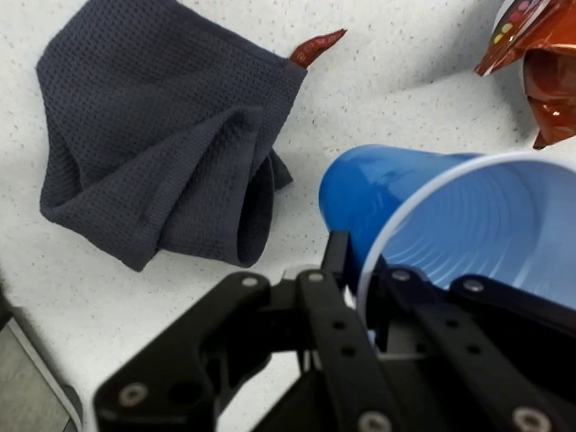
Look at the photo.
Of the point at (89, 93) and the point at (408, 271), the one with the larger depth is the point at (89, 93).
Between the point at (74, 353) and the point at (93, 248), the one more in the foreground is the point at (93, 248).
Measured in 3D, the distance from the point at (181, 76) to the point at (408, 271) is 21.7 centimeters.
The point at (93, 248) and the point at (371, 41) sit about 27.3 centimeters from each other.
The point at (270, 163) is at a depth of 30.9 centimeters.
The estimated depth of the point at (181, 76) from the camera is 28.7 centimeters.
